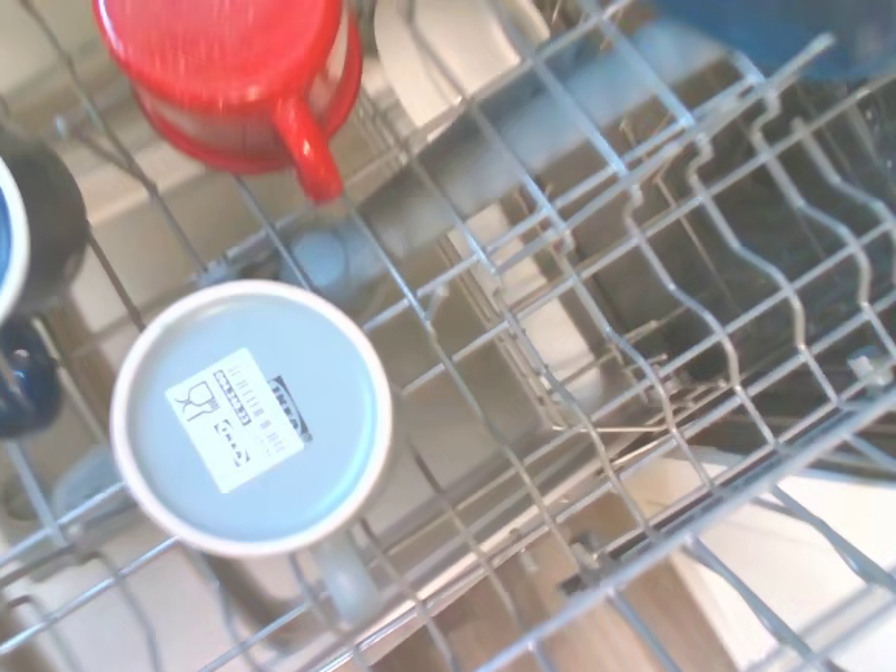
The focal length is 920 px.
Question: How wide does the mug at (250,415) measure?
A: 3.0 inches B: 6.5 inches C: 13.9 inches
Answer: A

Question: If I'm looking through this camera, how far away is the mug at (250,415)?
A: 10.0 inches B: 33.2 inches C: 18.2 inches
Answer: A

